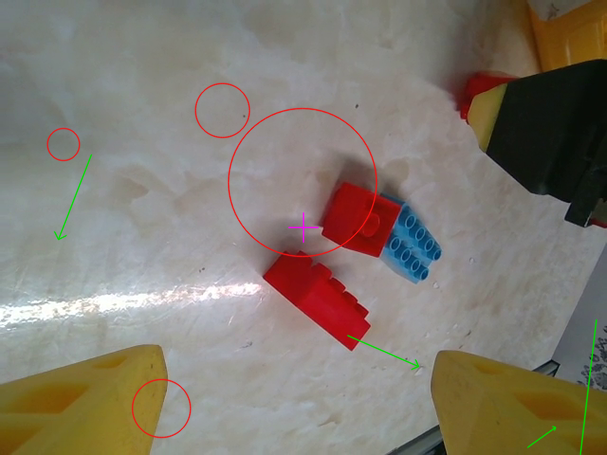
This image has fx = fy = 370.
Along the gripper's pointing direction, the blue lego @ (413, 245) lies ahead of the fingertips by 140 mm.
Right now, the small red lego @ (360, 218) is 112 mm from the gripper tips.
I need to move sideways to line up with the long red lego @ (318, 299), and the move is 9 mm to the right.
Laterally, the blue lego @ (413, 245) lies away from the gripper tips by 72 mm to the right.
